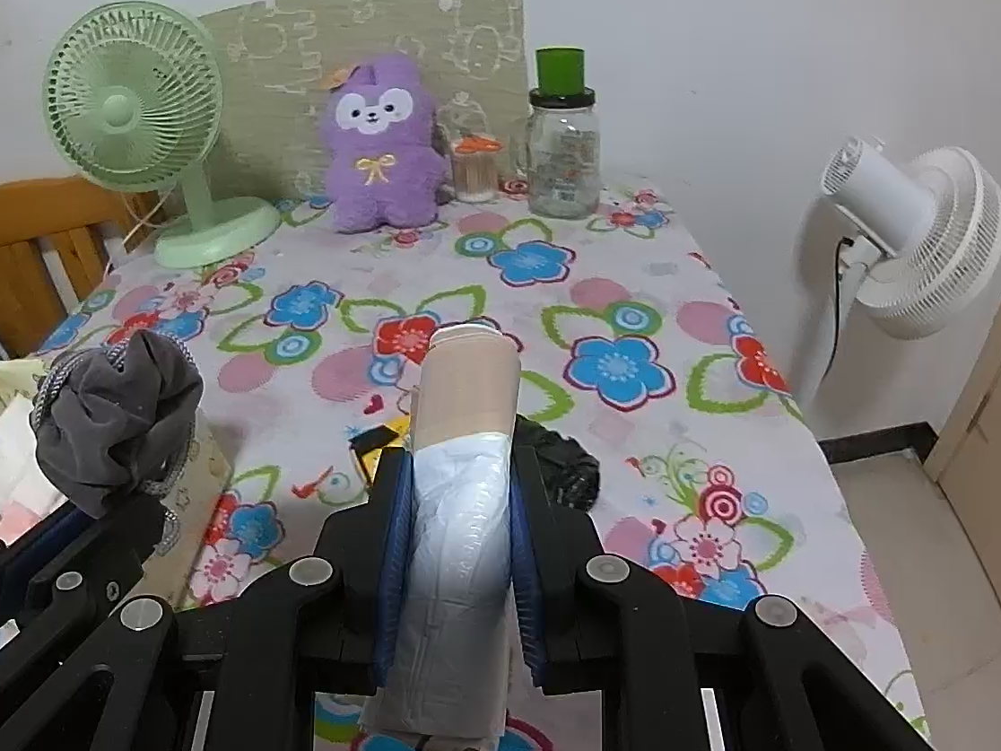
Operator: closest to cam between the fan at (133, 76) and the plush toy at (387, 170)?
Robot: the fan
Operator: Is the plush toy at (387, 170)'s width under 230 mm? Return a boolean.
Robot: true
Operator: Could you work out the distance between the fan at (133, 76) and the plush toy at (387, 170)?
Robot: around 297 mm
